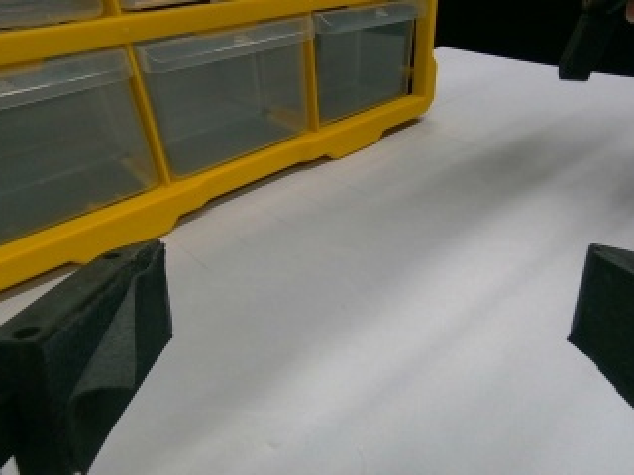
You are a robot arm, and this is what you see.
estimated depth of the point at column 526, row 64 (cm): 55
the point at column 224, row 254 distance to camera (cm): 25
camera depth of the point at column 56, row 317 (cm): 6
sensor-to-point at column 20, row 95 distance (cm): 19
measured depth of the point at column 102, row 151 (cm): 23
depth to the point at column 537, row 250 (cm): 23
the point at column 601, row 456 distance from lens (cm): 14
